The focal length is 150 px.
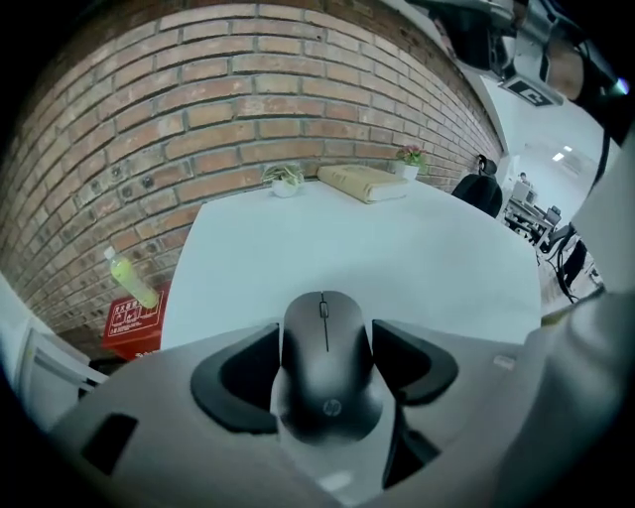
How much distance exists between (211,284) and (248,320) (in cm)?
7.2

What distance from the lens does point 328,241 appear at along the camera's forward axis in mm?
214

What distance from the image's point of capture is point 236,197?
13.91 inches

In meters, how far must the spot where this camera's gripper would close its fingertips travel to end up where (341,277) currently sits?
0.063

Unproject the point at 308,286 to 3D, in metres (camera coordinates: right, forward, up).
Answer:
(-0.013, 0.156, -0.035)

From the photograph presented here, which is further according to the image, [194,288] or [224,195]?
[224,195]

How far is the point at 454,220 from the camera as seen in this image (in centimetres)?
28.7

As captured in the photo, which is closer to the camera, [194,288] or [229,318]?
[229,318]

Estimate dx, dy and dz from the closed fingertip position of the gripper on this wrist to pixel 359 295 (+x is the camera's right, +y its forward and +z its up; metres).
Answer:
(0.032, 0.038, 0.010)

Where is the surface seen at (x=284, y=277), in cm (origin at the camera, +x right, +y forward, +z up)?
(-4.1, 16.4, -2.7)

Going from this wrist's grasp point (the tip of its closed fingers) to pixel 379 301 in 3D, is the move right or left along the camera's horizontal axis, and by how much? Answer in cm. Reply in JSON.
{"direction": "right", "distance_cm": 5.1}

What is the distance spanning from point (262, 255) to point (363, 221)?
0.581 ft

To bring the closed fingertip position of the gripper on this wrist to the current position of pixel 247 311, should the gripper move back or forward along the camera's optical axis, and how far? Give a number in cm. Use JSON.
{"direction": "forward", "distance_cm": 2.1}

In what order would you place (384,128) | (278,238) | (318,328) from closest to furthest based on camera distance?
(318,328) → (278,238) → (384,128)

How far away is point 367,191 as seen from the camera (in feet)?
0.981

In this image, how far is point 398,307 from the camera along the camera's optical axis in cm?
13.6

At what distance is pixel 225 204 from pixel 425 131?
88.3cm

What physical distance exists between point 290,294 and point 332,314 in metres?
0.061

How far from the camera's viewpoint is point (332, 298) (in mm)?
110

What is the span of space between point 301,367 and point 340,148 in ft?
1.786

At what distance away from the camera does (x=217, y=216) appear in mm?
275

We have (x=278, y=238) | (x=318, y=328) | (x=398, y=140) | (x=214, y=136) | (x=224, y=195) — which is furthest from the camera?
(x=398, y=140)

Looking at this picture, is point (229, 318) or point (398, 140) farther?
point (398, 140)

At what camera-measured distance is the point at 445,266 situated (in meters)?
0.177

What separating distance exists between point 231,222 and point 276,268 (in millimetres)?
159

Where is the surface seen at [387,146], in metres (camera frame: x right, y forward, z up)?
(0.263, 0.489, 0.422)

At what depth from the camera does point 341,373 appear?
2.75 inches
